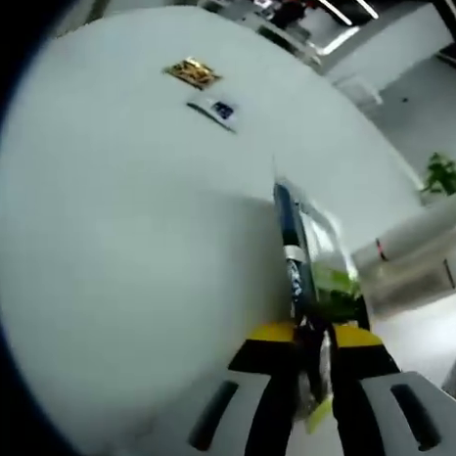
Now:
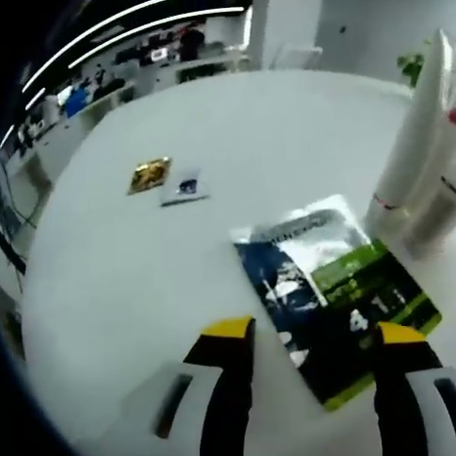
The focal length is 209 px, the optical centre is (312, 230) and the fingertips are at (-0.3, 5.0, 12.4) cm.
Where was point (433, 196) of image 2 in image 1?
[427, 270]
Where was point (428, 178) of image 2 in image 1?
[430, 253]
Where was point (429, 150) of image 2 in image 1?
[446, 232]
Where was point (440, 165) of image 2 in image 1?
[444, 251]
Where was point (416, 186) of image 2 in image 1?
[416, 253]
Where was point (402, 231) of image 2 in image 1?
[373, 287]
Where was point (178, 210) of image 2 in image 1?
[199, 121]
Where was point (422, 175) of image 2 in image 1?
[427, 248]
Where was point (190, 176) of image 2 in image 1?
[229, 103]
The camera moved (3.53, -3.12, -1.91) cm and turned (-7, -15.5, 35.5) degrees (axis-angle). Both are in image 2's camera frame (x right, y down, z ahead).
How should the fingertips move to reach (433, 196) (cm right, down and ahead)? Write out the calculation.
In image 1: (427, 270)
Lens distortion: noticeable, but triangulation still works here
Corrected for the turn = (427, 270) rotated by (7, 15.5, -35.5) degrees = (508, 141)
Disparity in x = 508 - 433 = 75 px
Pixels from centre = 508 - 312 = 196 px
Depth = (focal length · move right - pixels from centre · move ahead) / disparity = (209 · 3.53 - 196 · (-1.91)) / 75 = (737.77 - (-374.36)) / 75 = 1112.13 / 75 = 14.8 cm
Right of the camera ≈ 10.0 cm
Down from the camera ≈ -2.8 cm
Offset = (right, down, depth) - fingertips = (10.0, -2.8, 14.8) - (-0.3, 5.0, 12.4) = (10.3, -7.8, 2.4) cm
If I closed now, would that point be between the fingertips? no
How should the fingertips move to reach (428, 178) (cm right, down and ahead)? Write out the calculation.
In image 1: (430, 253)
Lens distortion: noticeable, but triangulation still works here
Corrected for the turn = (430, 253) rotated by (7, 15.5, -35.5) degrees = (500, 121)
Disparity in x = 500 - 428 = 72 px
Pixels from centre = 500 - 312 = 188 px
Depth = (focal length · move right - pixels from centre · move ahead) / disparity = (209 · 3.53 - 188 · (-1.91)) / 72 = (737.77 - (-359.08)) / 72 = 1096.85 / 72 = 15.2 cm
Right of the camera ≈ 9.7 cm
Down from the camera ≈ -4.4 cm
Offset = (right, down, depth) - fingertips = (9.7, -4.4, 15.2) - (-0.3, 5.0, 12.4) = (10.0, -9.4, 2.8) cm
If I closed now, would that point be between the fingertips? no
